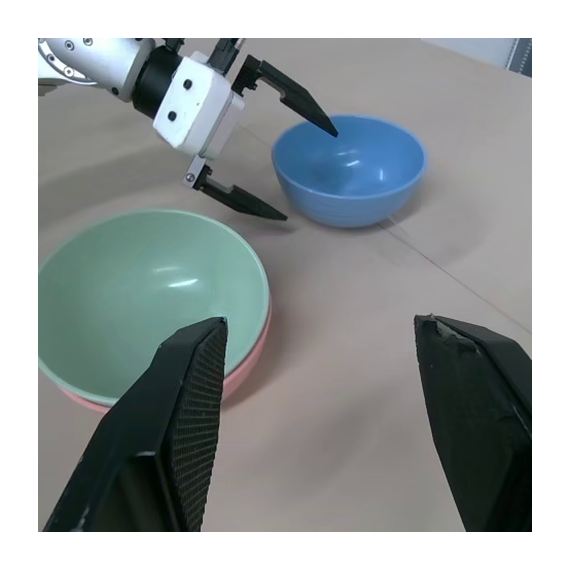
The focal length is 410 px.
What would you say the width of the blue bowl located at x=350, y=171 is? 12.5 centimetres.
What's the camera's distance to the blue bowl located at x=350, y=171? 39.4 centimetres.
